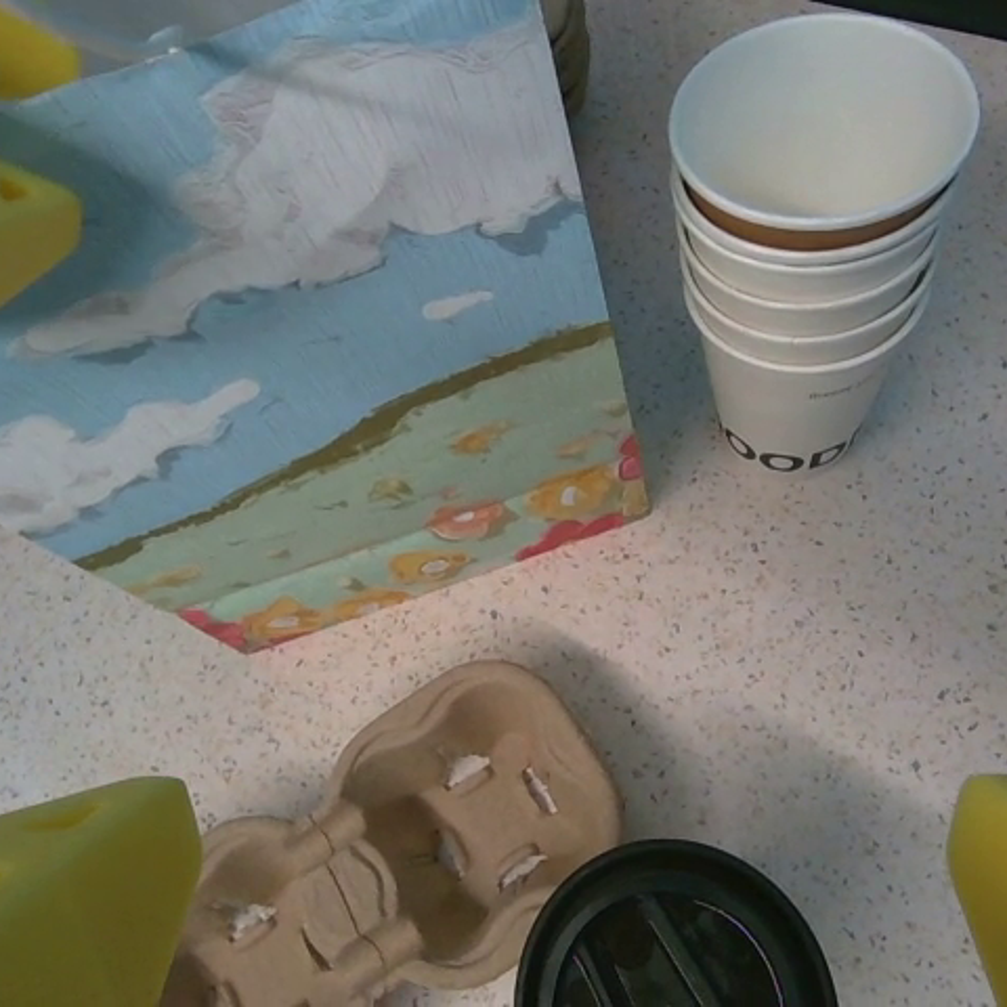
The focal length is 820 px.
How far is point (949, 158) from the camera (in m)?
0.235
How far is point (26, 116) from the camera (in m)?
0.163
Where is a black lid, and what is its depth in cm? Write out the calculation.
Position in the image: (666, 922)
Opposite edges: (536, 923), (804, 923)
Size in pixels = 804 − 536 = 268 px
Physical size ≈ 7.5 cm
Distance from the camera = focal length × physical size / size in pixels = 820 × 7.5 / 268 = 22.9 cm
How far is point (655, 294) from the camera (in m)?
0.449
